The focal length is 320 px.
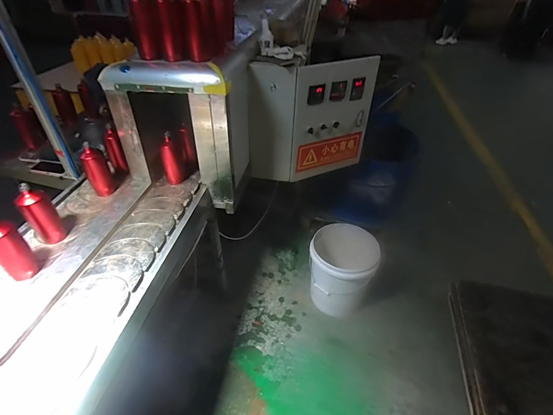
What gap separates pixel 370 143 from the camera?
90.74 inches

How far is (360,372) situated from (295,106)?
112.0 centimetres

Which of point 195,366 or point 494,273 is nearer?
point 195,366

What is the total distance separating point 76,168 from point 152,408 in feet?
3.33

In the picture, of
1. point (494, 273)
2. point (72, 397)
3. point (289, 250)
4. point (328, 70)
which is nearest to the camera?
point (72, 397)

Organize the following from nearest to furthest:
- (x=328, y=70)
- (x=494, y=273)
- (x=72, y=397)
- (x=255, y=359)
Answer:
(x=72, y=397), (x=328, y=70), (x=255, y=359), (x=494, y=273)

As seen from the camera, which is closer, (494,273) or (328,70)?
(328,70)

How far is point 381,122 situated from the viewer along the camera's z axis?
2254 mm

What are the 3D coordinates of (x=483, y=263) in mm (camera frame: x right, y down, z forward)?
(1454, 396, 2293)

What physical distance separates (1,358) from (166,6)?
99.6 centimetres

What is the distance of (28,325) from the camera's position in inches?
29.84

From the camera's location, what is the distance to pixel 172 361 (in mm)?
1346

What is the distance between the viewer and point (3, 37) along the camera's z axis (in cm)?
91.6

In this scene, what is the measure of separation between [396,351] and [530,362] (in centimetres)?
46.7

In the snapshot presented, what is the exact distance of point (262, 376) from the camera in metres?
1.32

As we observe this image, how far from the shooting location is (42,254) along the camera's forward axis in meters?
0.94

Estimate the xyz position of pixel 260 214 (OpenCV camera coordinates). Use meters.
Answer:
(-0.086, 0.038, 1.712)

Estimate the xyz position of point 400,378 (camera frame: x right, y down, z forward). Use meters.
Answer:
(0.495, 0.682, 1.283)

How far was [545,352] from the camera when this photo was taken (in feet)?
4.10

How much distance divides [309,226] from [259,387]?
95.4 centimetres

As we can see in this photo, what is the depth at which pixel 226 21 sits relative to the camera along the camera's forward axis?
112.9 centimetres

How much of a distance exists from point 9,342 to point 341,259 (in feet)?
3.88

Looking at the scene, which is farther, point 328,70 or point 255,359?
point 255,359
